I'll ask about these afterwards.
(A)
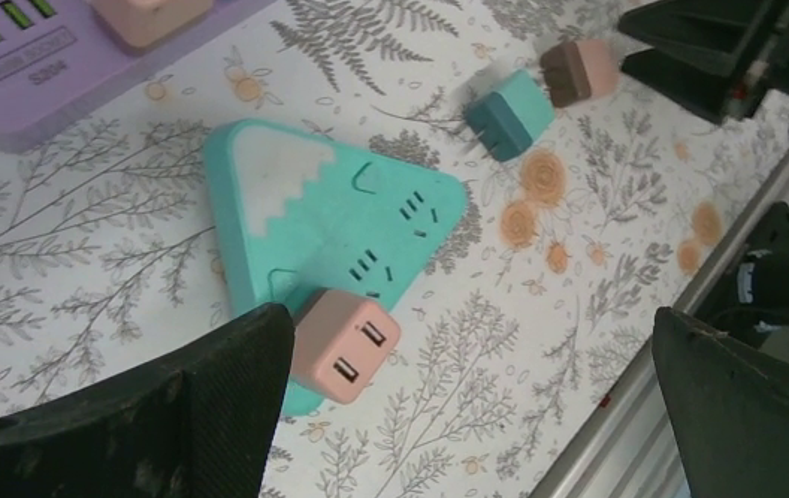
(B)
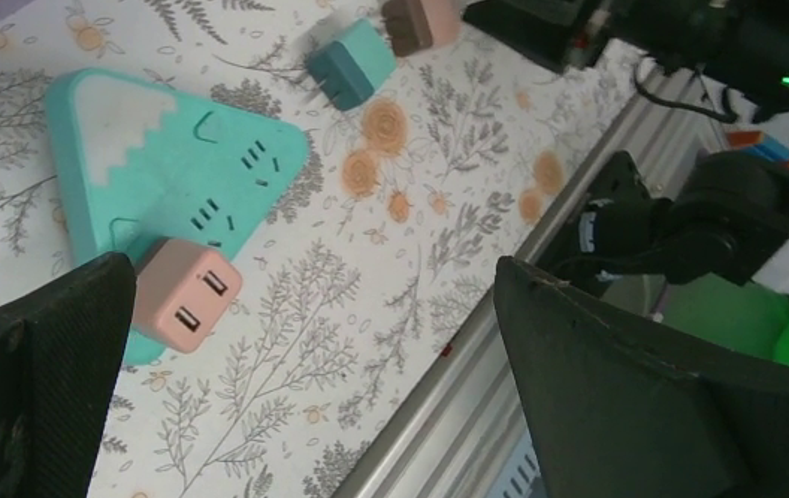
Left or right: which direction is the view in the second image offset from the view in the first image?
right
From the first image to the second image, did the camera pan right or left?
right
